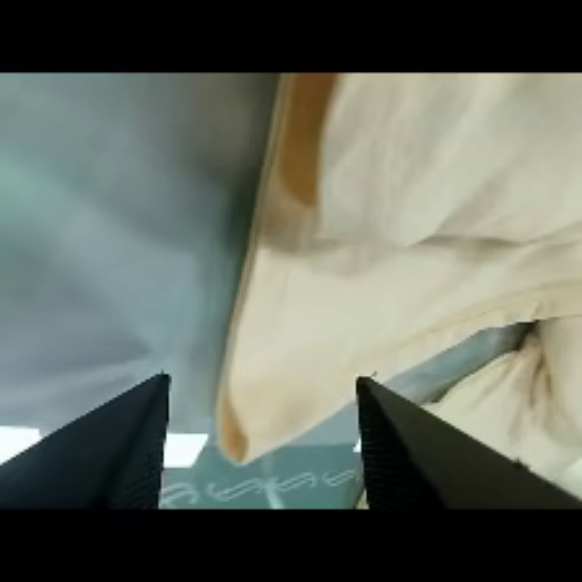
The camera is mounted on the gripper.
**Relative to the point at column 16, row 100, how far back does the point at column 229, row 375 sit? Reply in plain English.**
Roughly 3.0 inches.

**Estimate how far from the lens the point at column 100, row 128 is. Reply in plain English.**
I'd say 5.3 inches.

**Would you say the point at column 87, row 115 is behind the point at column 55, row 417, depth-wise, from the camera's view? (Y/N)**
N

